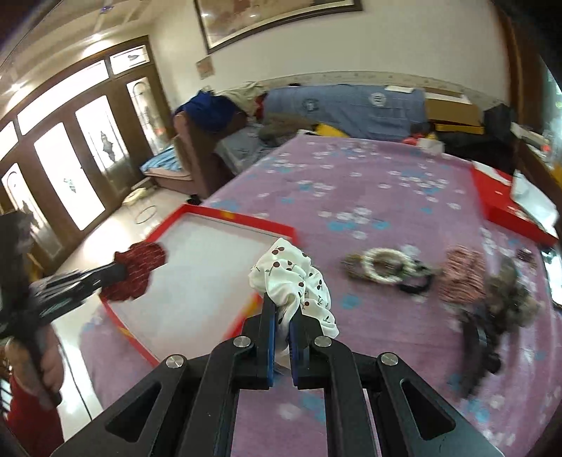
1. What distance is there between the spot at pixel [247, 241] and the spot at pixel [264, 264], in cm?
The distance is about 22.5 cm.
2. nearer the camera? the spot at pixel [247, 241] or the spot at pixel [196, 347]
Should be the spot at pixel [196, 347].
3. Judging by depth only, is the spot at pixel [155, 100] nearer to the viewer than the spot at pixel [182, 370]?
no
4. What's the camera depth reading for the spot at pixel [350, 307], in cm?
It's about 24.0 cm away.
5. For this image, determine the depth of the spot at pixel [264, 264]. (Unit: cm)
Depth: 12.3 cm.
